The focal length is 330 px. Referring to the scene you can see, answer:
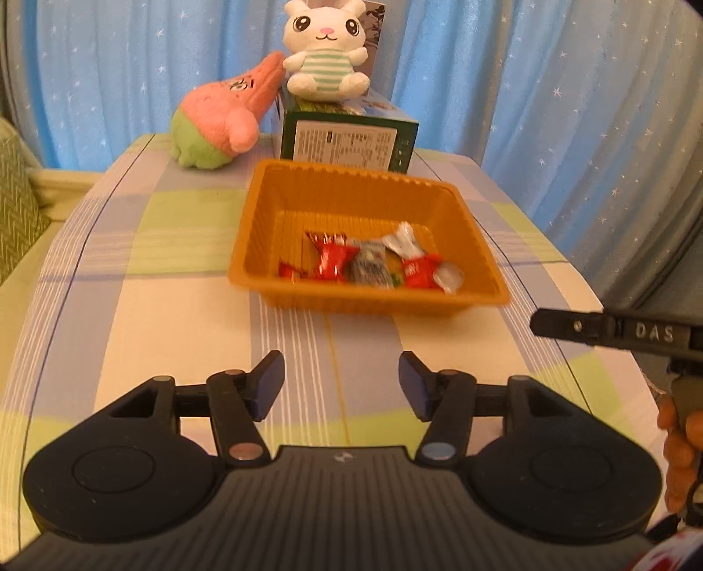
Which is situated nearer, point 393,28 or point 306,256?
point 306,256

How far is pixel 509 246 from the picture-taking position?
1.583 feet

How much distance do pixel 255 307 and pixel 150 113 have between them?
80.4 centimetres

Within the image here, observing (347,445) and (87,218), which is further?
(87,218)

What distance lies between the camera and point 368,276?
345 millimetres

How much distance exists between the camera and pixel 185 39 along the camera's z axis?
57.1 centimetres

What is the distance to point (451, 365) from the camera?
31.1 cm

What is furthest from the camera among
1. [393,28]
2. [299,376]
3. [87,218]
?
[393,28]

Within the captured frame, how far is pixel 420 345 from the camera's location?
0.32m

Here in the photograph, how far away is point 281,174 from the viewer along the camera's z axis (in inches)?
15.56

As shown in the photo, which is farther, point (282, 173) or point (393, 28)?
point (393, 28)

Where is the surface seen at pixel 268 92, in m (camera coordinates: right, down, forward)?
(-0.127, -0.314, 0.483)

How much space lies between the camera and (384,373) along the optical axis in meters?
0.29

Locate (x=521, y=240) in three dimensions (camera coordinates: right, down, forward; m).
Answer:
(0.306, -0.065, 0.503)

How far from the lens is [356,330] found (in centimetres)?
32.3

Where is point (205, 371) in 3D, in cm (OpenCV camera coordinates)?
(-12.0, 8.2, 26.1)

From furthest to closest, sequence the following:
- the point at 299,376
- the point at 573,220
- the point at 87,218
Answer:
the point at 573,220 → the point at 87,218 → the point at 299,376

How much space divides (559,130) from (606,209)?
1.291 ft

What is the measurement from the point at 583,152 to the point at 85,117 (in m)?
1.57

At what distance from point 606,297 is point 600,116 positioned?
2.268ft

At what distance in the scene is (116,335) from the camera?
0.856ft

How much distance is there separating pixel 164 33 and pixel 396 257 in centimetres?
79.6

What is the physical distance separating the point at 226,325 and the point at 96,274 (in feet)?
0.59
